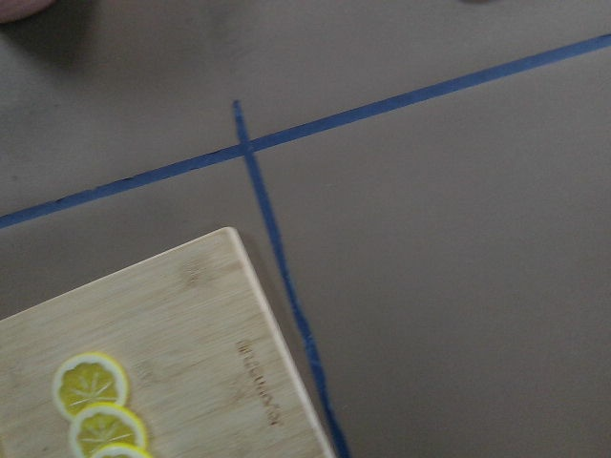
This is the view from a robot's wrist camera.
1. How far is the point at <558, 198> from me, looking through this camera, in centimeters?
34.4 centimeters.
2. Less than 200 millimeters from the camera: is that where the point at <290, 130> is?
No.
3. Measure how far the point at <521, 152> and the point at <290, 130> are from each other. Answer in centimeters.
18.3 centimeters.
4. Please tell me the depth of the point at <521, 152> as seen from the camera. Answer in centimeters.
34.7 centimeters.
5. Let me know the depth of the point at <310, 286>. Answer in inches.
13.8 inches.
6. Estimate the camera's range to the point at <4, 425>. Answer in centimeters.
34.9 centimeters.
